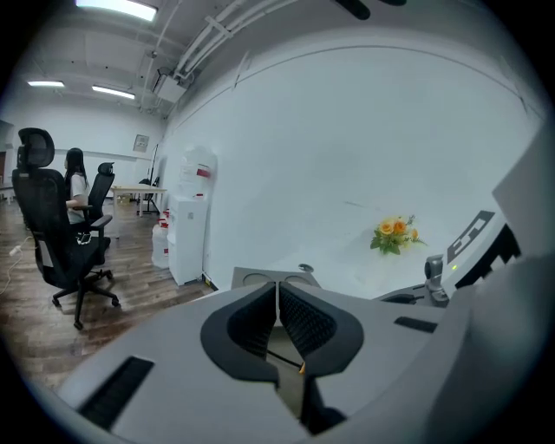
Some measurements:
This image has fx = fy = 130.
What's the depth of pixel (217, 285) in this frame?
From where the picture was taken, pixel (217, 285) is about 1100mm away.
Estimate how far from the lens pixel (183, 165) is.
The camera's distance to pixel (183, 165) comes out to 911mm.
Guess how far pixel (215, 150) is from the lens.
From the viewpoint of this photo, pixel (215, 150) is 1096mm away.
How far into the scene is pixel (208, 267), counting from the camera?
The camera depth at pixel (208, 267) is 1173mm.
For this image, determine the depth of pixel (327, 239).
In this image, the depth of pixel (327, 239) is roughly 573mm.
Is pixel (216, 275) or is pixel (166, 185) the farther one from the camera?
Comparing pixel (216, 275) with pixel (166, 185), the object at greater depth is pixel (166, 185).
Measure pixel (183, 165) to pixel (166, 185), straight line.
The estimated distance from pixel (166, 185) to pixel (183, 165) is 1919mm.
